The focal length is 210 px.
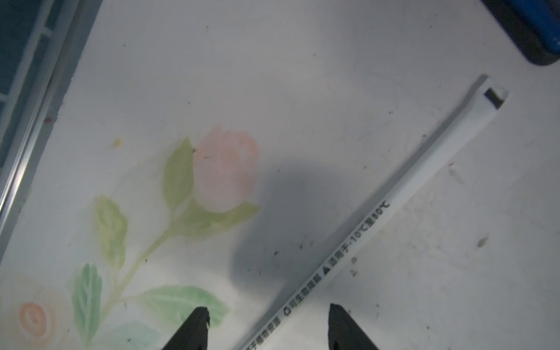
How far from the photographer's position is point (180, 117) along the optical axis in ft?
0.398

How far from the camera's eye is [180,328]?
0.071 meters

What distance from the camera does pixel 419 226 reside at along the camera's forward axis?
0.110 meters

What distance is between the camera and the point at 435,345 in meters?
0.107

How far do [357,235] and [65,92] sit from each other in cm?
19.3

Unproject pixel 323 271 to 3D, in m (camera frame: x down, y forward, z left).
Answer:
(0.050, 0.112, -0.023)

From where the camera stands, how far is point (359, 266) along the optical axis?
0.365 ft

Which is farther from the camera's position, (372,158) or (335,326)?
(372,158)

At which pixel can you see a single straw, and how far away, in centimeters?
(395,204), 11.1 centimeters

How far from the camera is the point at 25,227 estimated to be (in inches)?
4.88

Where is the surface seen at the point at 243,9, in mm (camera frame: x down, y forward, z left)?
(-86, 121, 21)

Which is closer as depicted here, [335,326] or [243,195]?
[335,326]

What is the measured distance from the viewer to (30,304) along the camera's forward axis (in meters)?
0.121

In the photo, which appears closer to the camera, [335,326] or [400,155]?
[335,326]

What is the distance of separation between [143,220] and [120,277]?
0.037 metres

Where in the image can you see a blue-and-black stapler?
(539,30)

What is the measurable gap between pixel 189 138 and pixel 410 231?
0.130 meters

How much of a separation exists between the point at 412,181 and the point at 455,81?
1.98 inches

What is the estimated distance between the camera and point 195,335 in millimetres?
71
